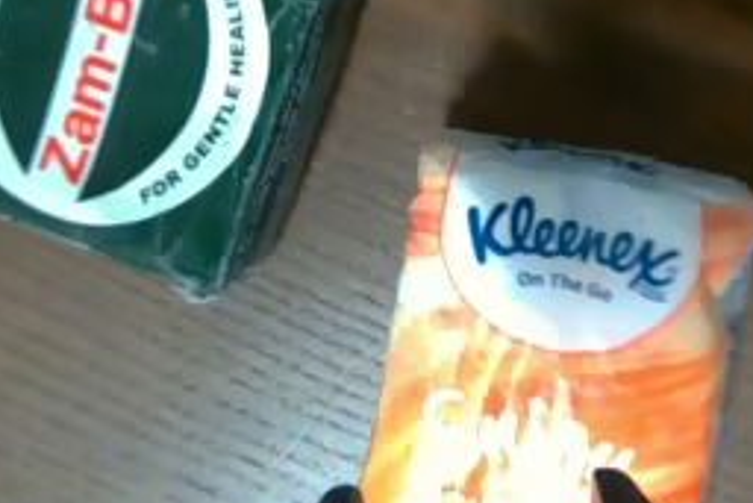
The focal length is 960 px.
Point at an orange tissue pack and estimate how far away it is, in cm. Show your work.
Position in the image: (577, 248)
Opposite edges: (388, 355), (716, 424)
Apparent size = sqrt((716 - 388)**2 + (424 - 355)**2) = 335 px
Real size ~ 5.0 cm
Depth = focal length * real size / apparent size = 960 * 5.0 / 335 = 14.3 cm
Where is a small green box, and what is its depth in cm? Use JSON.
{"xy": [142, 10], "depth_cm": 14.5}
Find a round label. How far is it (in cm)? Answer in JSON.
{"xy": [36, 148], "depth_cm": 15.1}
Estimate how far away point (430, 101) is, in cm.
16.5
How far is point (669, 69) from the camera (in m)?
0.159
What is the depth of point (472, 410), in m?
0.138
